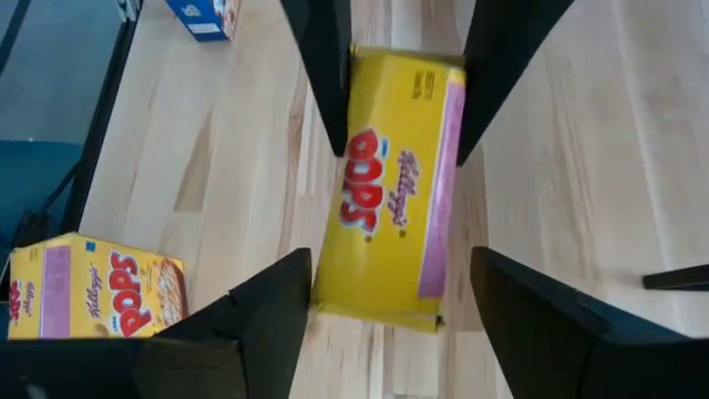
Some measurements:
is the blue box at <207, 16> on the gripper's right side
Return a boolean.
False
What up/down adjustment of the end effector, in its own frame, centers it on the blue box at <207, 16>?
Up 10.6 centimetres.
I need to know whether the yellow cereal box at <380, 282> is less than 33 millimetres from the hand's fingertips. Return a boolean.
True
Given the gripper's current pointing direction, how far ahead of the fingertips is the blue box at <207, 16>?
About 33.1 centimetres.
